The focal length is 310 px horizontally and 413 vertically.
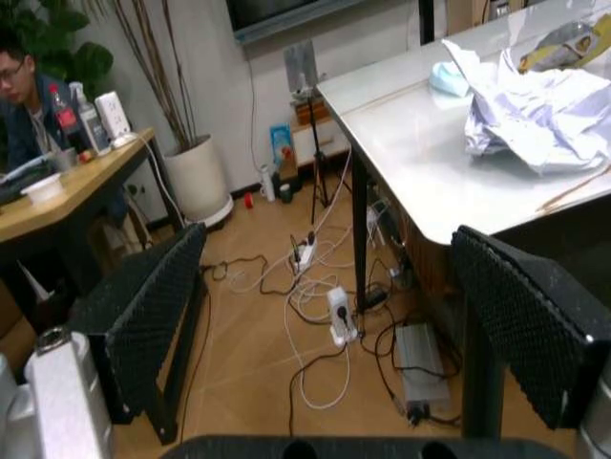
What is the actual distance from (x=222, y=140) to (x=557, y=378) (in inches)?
105.63

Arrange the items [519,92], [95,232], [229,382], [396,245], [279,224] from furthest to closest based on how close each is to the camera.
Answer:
[279,224] > [95,232] > [396,245] > [229,382] > [519,92]

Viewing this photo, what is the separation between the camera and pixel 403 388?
1.056m

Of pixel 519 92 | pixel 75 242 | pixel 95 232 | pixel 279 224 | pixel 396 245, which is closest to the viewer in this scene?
pixel 519 92

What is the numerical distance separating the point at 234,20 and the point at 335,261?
1.519m

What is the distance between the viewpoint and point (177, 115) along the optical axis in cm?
226.6

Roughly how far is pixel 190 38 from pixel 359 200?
1977 mm

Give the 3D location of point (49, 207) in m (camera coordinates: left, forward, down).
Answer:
(0.699, 0.836, -0.046)

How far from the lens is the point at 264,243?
6.716 ft

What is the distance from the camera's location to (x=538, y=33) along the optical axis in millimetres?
611

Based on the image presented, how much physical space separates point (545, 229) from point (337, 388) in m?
0.998

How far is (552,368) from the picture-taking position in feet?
0.246

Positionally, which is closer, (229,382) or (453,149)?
(453,149)

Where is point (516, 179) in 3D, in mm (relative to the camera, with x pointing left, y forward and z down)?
(-184, 267, -33)

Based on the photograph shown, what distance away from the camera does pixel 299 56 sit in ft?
6.321

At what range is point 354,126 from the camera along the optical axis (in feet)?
1.672

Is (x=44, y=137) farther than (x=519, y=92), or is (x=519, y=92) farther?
(x=44, y=137)

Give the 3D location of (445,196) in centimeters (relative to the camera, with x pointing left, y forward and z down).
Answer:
(-12.6, 27.7, -2.2)

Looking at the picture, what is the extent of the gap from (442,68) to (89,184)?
99.9 cm

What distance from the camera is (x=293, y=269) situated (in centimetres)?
175.1

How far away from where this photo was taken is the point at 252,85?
8.128 feet

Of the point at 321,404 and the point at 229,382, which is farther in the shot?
the point at 229,382

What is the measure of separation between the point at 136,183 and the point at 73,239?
193.4 cm
